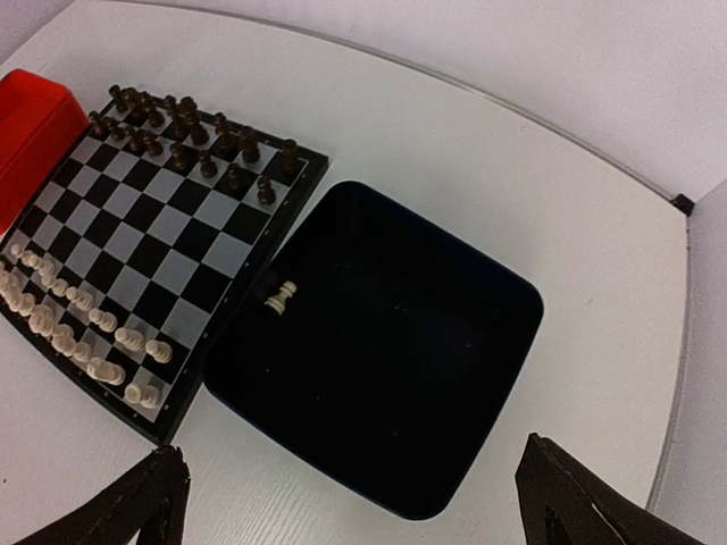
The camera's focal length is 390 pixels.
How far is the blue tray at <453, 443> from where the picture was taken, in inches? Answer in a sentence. Looking through the camera, the blue tray at <453, 443> is about 10.4 in away.
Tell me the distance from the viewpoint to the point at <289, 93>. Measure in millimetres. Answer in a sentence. The depth of the point at <289, 93> is 398 mm.
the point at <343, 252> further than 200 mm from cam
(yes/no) yes
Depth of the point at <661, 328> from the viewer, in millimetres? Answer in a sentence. The estimated depth of the point at <661, 328> from the camera is 321 mm.
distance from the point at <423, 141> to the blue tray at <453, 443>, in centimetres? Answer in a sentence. The distance from the point at <423, 141> to the blue tray at <453, 443> is 28.7 cm.
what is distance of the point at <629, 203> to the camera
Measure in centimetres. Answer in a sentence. From the lens, the point at <629, 203> is about 37.7 cm away.
